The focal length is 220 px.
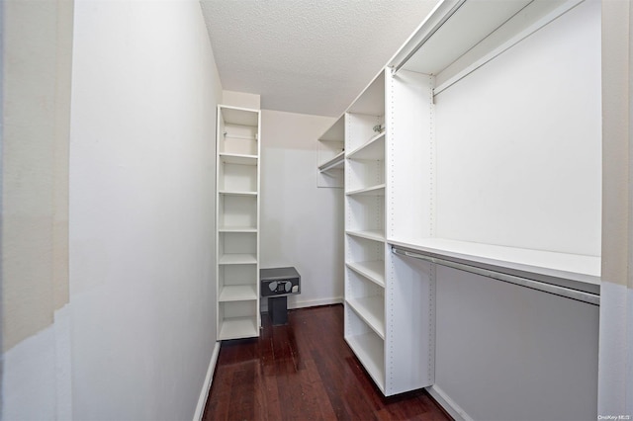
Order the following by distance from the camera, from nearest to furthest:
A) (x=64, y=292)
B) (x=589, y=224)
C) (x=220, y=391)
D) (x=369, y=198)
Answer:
(x=64, y=292) → (x=589, y=224) → (x=220, y=391) → (x=369, y=198)

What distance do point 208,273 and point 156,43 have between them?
138cm

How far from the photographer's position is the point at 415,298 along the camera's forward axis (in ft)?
4.62

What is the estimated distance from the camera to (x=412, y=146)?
4.61 ft

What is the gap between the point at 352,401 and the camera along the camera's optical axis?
140cm

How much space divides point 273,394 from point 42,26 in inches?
74.7

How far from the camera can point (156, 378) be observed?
76 centimetres

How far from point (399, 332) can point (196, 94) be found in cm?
190

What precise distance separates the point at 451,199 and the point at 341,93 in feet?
5.30

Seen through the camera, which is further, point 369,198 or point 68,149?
point 369,198

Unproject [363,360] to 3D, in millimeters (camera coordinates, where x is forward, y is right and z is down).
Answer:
(1632, 352, 1124)

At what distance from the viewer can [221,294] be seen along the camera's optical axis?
2.09 m

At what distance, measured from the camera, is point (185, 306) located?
1098 mm

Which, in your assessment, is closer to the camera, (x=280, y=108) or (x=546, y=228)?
(x=546, y=228)

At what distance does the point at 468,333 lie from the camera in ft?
4.05

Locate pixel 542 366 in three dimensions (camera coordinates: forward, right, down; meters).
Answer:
(0.92, 0.96, 0.66)

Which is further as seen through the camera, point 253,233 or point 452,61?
point 253,233

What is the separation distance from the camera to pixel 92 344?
0.46 m

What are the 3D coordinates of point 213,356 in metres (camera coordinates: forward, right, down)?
(1.73, -0.82, 1.16)

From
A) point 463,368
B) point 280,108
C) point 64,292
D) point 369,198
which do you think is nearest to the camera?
point 64,292

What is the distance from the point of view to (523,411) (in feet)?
3.20

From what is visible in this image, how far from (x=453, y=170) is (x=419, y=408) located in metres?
1.49

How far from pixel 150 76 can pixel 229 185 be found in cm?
168
